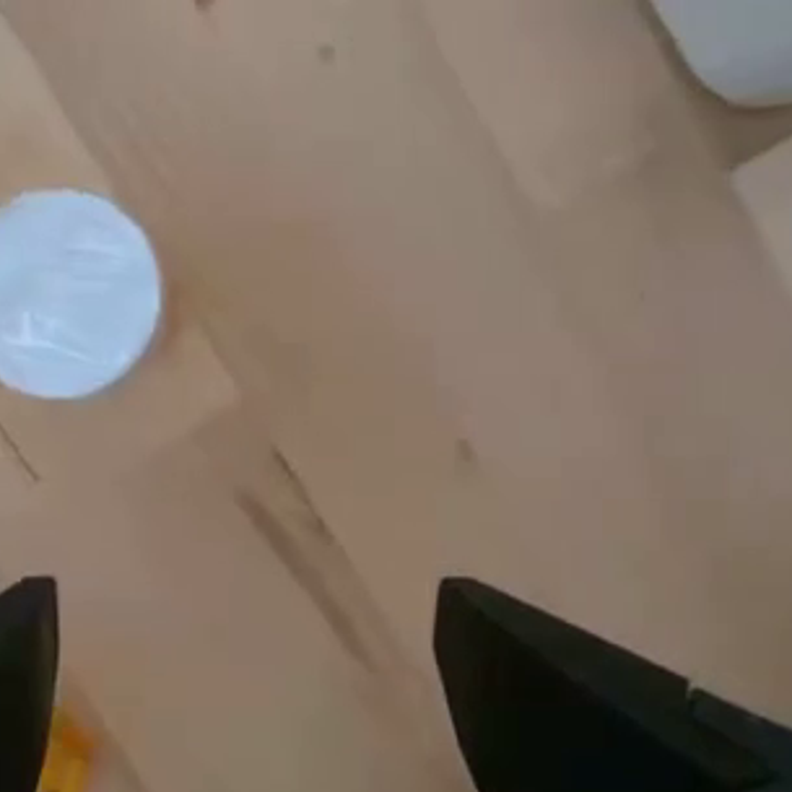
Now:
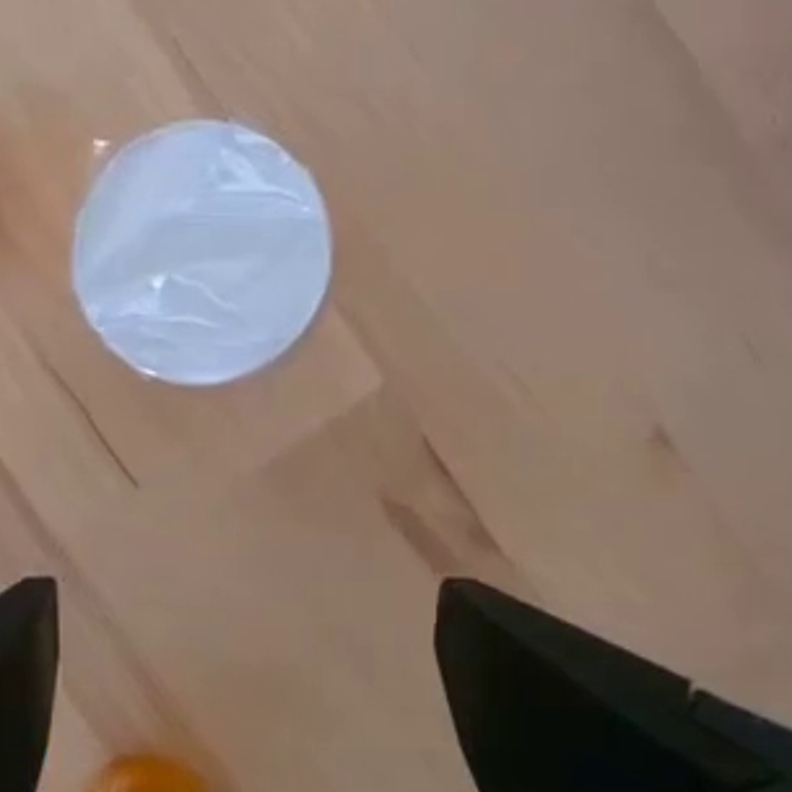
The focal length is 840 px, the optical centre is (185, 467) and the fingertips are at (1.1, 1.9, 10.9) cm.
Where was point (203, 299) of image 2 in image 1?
[57, 332]
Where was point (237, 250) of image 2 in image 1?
[81, 296]
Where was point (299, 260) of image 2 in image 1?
[130, 305]
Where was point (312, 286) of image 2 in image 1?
[142, 325]
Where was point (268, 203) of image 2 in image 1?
[103, 261]
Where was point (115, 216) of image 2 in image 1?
out of view
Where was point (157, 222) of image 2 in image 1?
[18, 271]
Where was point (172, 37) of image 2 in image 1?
[65, 99]
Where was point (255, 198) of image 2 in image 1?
[93, 256]
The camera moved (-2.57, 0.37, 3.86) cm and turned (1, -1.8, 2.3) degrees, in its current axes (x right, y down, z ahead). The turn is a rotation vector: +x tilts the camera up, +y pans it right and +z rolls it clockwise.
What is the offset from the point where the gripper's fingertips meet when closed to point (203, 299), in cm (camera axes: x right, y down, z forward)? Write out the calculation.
Same point in image 1: (57, 332)
Lens distortion: small
With the camera's turn undone = (57, 332) rotated by (-1, 1.8, -2.3) degrees = (79, 352)
Shift in x = 79 - 203 = -124 px
Pixels from centre = 79 - 185 = -106 px
Depth = (focal length * move right - pixels from centre * move ahead) / shift = (840 * (-2.57) - (-106) * 3.86) / (-124) = (-2158.8 - (-409.16)) / (-124) = -1749.64 / (-124) = 14.1 cm
Right of the camera = (x - centre x) * depth / focal length = (203 - 185) * 14.1 / 840 = 0.3 cm
Down from the camera = (y - centre y) * depth / focal length = (299 - 467) * 14.1 / 840 = -2.8 cm
Offset = (right, down, depth) - fingertips = (0.3, -2.8, 14.1) - (1.1, 1.9, 10.9) = (-0.8, -4.7, 3.2) cm
Between the fingers? no
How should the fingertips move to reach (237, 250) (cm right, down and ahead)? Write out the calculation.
Same point in image 1: (81, 296)
Lens distortion: small
With the camera's turn undone = (81, 296) rotated by (-1, 1.8, -2.3) degrees = (102, 316)
Shift in x = 102 - 237 = -135 px
Pixels from centre = 102 - 185 = -83 px
Depth = (focal length * move right - pixels from centre * move ahead) / shift = (840 * (-2.57) - (-83) * 3.86) / (-135) = (-2158.8 - (-320.38)) / (-135) = -1838.42 / (-135) = 13.6 cm
Right of the camera = (x - centre x) * depth / focal length = (237 - 185) * 13.6 / 840 = 0.8 cm
Down from the camera = (y - centre y) * depth / focal length = (250 - 467) * 13.6 / 840 = -3.5 cm
Offset = (right, down, depth) - fingertips = (0.8, -3.5, 13.6) - (1.1, 1.9, 10.9) = (-0.3, -5.4, 2.7) cm
Between the fingers? no
